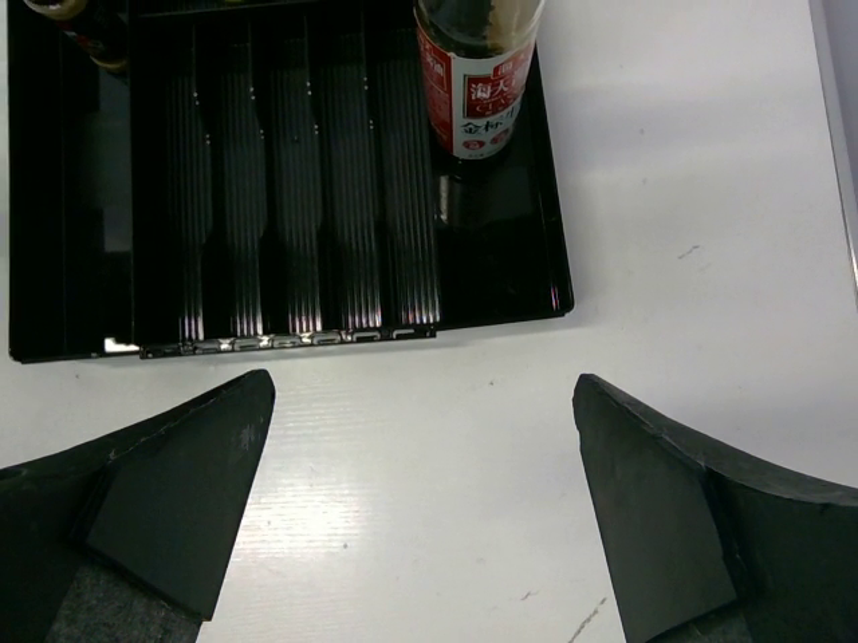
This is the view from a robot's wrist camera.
What is the separation between the fingertips and the black ribbed tray located at 290,210, in cm? Leave out the unit.
=> 30
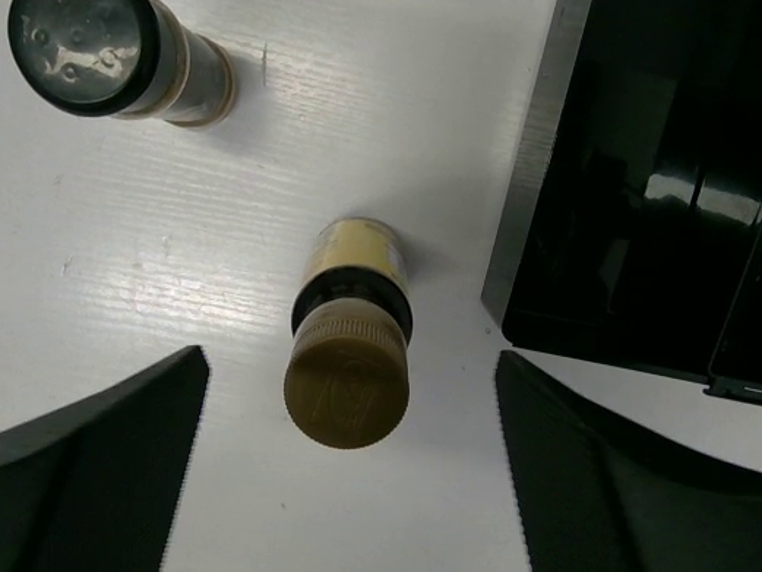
What is the separation between the fingertips and the black lid located at 85,41, in cm? Leave out the unit.
=> 11
